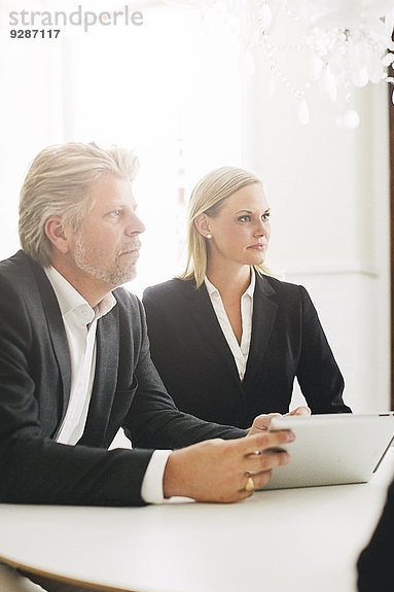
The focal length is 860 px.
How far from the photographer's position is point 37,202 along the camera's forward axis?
198cm

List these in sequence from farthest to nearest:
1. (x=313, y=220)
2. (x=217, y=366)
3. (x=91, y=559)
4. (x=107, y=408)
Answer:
1. (x=313, y=220)
2. (x=217, y=366)
3. (x=107, y=408)
4. (x=91, y=559)

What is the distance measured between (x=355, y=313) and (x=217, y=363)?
187cm

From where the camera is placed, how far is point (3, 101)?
391cm

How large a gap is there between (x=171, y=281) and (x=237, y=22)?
4.52ft

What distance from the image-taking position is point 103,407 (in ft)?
6.21

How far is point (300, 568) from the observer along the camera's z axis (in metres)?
1.15

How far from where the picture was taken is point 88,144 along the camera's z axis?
6.68ft

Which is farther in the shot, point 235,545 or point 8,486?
point 8,486

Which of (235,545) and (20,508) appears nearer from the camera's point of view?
(235,545)

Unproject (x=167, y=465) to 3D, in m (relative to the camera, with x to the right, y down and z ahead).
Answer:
(-0.05, 0.30, 1.50)

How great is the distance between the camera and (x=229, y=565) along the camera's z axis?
1.16m

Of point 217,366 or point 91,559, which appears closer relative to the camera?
point 91,559

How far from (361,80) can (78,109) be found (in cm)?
239

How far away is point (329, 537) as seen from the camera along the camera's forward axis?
4.26 ft

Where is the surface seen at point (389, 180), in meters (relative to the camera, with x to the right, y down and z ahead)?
(1.01, -0.60, 4.51)

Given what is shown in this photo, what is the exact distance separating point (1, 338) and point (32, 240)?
361 mm

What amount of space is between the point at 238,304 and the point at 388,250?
6.41 feet

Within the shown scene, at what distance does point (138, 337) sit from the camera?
2053 mm

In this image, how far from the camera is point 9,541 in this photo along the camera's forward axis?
1304 millimetres

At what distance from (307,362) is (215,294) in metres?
0.36

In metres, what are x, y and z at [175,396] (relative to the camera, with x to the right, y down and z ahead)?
(-0.07, 0.31, 2.67)

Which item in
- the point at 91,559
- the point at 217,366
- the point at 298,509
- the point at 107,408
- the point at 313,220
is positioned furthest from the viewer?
the point at 313,220
